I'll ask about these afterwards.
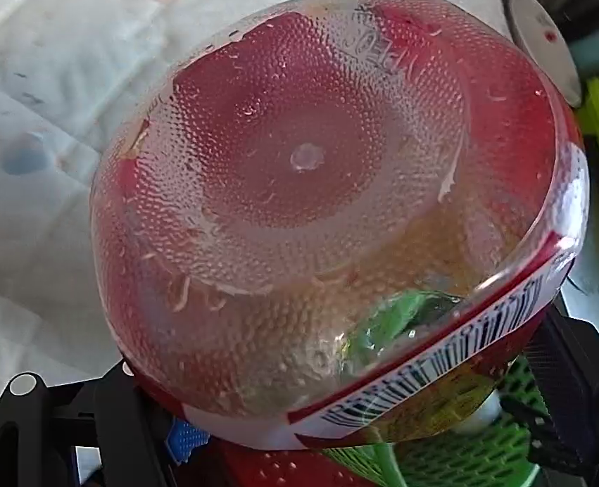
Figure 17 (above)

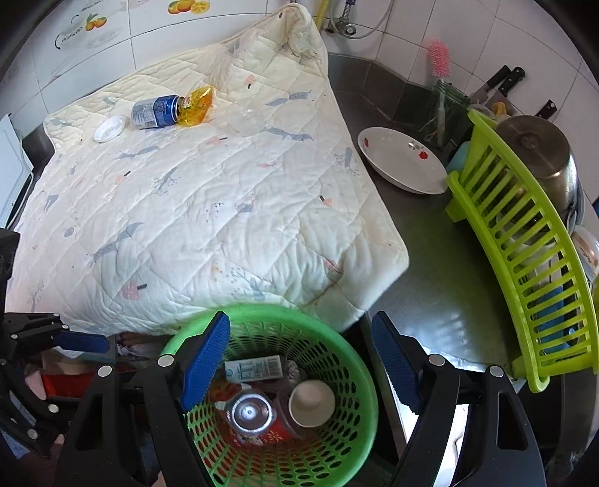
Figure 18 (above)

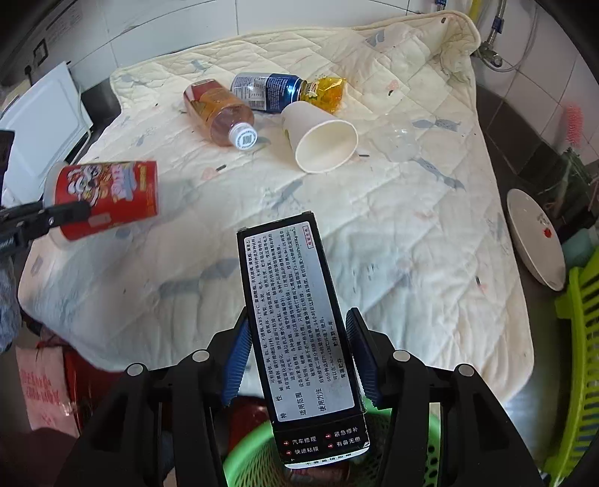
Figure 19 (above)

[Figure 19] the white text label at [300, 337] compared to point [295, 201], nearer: the white text label at [300, 337]
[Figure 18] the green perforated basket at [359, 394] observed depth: 23.8 centimeters
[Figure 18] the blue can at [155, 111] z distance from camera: 32.1 centimeters
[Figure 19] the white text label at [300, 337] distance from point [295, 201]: 16.4 centimeters
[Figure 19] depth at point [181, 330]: 17.1 centimeters
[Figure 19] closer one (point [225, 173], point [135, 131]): point [225, 173]
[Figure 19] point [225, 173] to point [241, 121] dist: 6.8 centimeters
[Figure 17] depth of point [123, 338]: 7.6 centimeters
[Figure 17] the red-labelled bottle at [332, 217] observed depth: 7.5 centimeters
